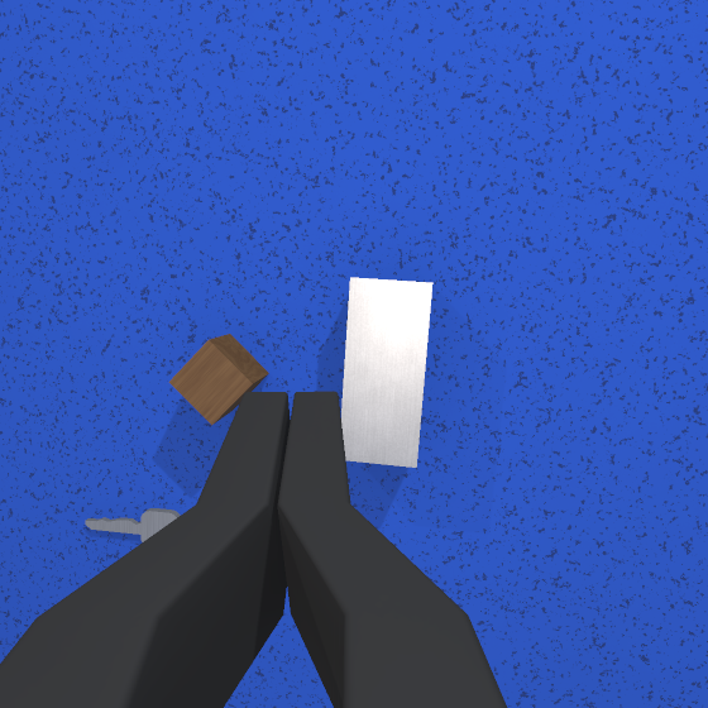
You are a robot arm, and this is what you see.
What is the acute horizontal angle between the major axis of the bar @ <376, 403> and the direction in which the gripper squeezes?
86°
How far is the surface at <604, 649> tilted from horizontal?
0°
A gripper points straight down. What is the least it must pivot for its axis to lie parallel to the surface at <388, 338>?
90°
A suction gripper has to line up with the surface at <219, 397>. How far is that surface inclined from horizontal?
0°
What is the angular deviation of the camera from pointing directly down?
10°
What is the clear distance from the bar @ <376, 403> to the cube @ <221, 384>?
1.5 inches
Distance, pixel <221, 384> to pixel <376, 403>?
2.7 inches
